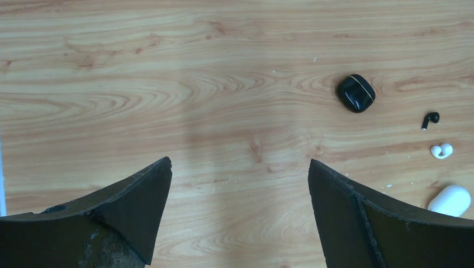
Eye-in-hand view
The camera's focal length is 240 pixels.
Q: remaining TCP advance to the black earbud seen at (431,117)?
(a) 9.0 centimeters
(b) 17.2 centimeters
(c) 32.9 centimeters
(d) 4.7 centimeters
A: (b) 17.2 centimeters
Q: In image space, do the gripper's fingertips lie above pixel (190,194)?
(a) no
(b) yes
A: (b) yes
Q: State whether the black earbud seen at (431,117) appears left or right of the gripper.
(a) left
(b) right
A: (b) right
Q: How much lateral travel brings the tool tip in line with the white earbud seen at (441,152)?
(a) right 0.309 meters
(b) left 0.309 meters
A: (a) right 0.309 meters
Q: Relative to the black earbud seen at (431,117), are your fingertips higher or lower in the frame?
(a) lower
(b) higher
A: (a) lower
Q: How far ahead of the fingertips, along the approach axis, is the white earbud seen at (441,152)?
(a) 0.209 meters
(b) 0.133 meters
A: (b) 0.133 meters
